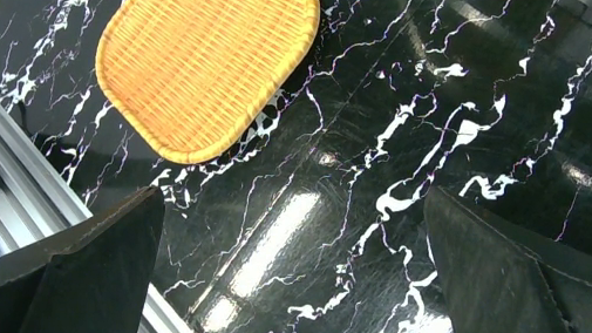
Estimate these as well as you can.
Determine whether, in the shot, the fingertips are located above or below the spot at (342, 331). Above.
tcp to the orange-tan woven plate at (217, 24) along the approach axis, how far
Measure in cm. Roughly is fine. 27 cm.
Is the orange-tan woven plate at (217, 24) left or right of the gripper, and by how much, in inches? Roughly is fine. 3 in to the left.
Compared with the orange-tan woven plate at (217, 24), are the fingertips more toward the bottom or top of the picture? Bottom.
